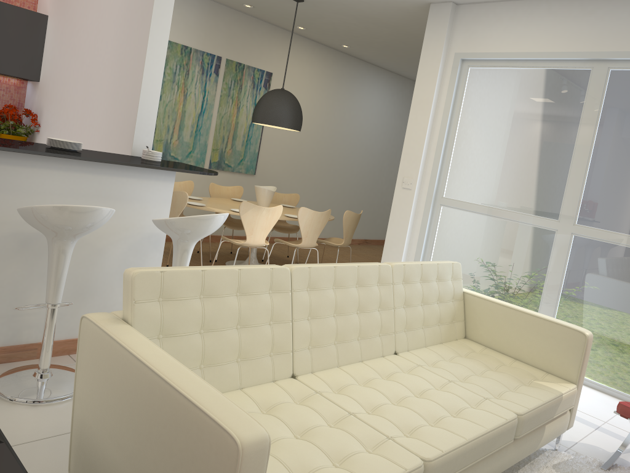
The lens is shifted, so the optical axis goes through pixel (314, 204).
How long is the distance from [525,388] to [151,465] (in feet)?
6.76

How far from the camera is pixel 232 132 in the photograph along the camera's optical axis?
762cm

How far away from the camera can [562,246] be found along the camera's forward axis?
4650mm

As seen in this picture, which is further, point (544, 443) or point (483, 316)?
point (483, 316)

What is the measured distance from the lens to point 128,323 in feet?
6.39

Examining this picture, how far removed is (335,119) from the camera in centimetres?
903

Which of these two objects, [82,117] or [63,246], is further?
[82,117]

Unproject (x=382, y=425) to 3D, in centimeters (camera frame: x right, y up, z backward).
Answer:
(27, -88, -217)

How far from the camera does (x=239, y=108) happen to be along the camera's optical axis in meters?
7.61

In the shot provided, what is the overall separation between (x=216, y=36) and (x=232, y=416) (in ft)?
21.3

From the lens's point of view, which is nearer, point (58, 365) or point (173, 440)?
point (173, 440)

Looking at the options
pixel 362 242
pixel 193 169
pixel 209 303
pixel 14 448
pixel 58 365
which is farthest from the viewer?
pixel 362 242

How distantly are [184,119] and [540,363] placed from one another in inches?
208

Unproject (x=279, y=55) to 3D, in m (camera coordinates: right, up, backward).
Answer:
(-0.53, 2.18, -7.96)

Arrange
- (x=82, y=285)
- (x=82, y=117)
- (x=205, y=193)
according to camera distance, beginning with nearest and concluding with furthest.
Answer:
1. (x=82, y=285)
2. (x=82, y=117)
3. (x=205, y=193)

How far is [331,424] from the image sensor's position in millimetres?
2129

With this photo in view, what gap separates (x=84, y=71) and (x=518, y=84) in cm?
389

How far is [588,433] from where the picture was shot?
139 inches

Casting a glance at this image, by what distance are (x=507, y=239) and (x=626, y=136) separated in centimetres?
130

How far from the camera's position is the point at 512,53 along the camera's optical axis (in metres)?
5.02

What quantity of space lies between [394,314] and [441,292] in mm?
516

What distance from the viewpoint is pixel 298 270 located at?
2.55 meters

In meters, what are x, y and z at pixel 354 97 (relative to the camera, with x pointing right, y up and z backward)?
(0.66, 1.81, -9.25)
